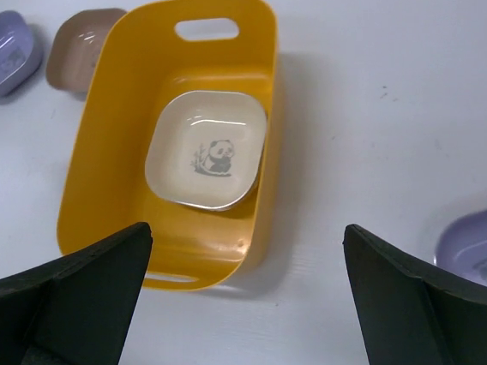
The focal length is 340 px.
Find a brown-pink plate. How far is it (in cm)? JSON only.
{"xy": [76, 44], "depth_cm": 54.6}
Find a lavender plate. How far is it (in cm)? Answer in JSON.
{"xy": [8, 40], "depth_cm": 59.5}
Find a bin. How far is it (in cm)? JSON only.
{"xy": [97, 131], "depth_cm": 38.0}
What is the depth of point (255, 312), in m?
0.379
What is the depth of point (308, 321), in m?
0.363
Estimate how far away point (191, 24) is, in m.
0.483
